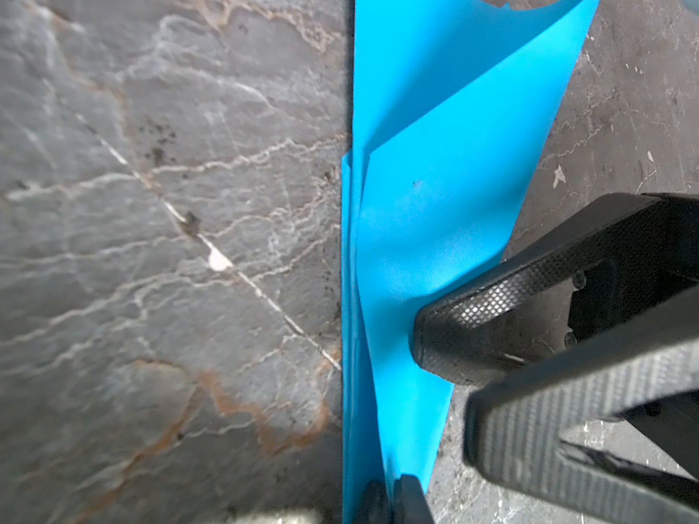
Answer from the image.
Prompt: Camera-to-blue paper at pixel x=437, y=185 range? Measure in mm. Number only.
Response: 106

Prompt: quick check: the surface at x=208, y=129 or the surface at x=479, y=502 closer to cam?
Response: surface at x=208, y=129

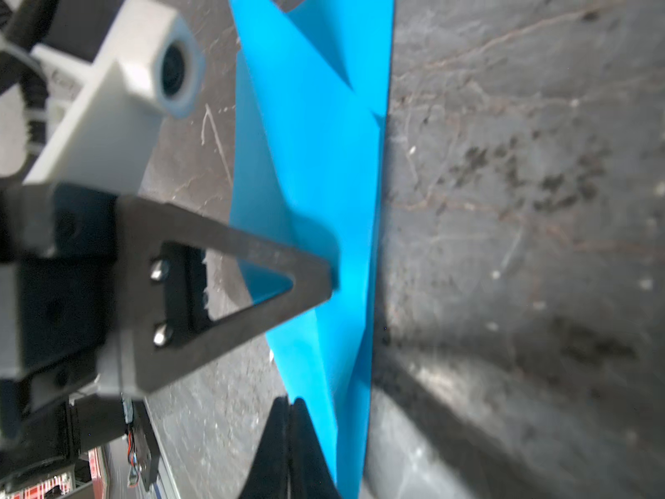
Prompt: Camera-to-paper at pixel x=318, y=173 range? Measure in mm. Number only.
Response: 112

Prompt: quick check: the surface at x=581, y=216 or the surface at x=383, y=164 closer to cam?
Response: surface at x=581, y=216

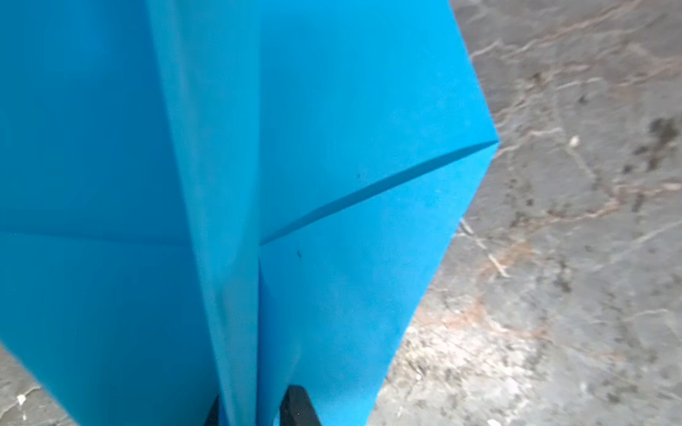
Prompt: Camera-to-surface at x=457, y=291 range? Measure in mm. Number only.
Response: 107

